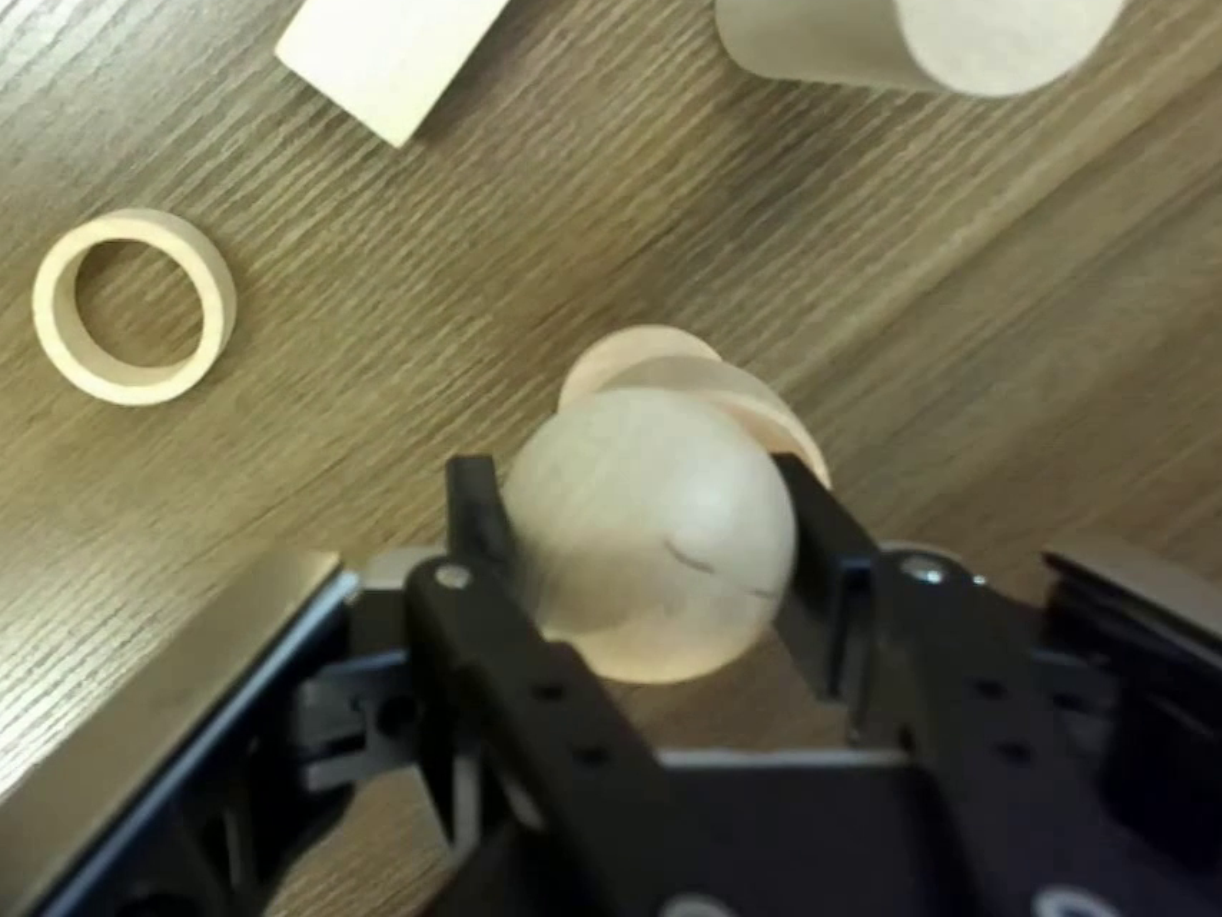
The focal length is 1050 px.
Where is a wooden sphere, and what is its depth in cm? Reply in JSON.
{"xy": [646, 497], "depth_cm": 14.0}
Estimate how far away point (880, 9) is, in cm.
13.6
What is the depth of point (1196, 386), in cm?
24.0
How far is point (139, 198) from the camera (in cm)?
23.1
